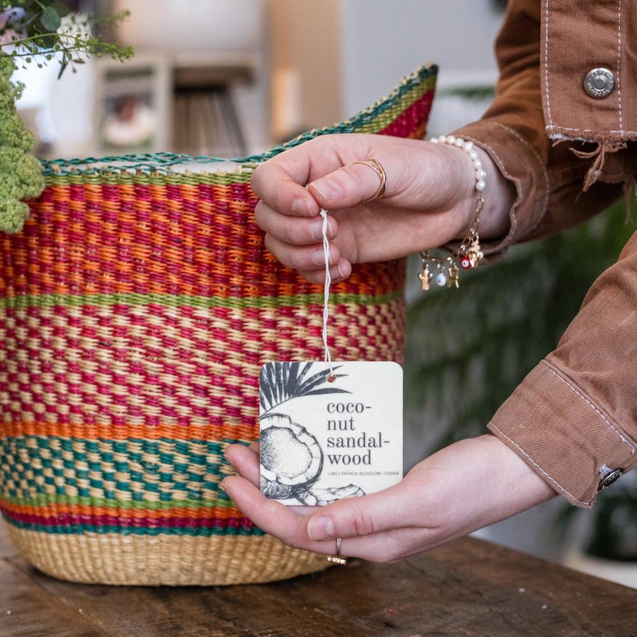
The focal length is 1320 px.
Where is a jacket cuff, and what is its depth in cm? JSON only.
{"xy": [516, 172], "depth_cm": 76.5}
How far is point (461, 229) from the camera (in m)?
0.74
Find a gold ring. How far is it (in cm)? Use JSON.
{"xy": [379, 172], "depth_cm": 63.3}
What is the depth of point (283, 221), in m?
0.63
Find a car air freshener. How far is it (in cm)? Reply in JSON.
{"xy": [330, 424], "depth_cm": 61.7}
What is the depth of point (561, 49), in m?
0.70
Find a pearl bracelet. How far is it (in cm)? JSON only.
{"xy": [471, 239], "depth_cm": 75.1}
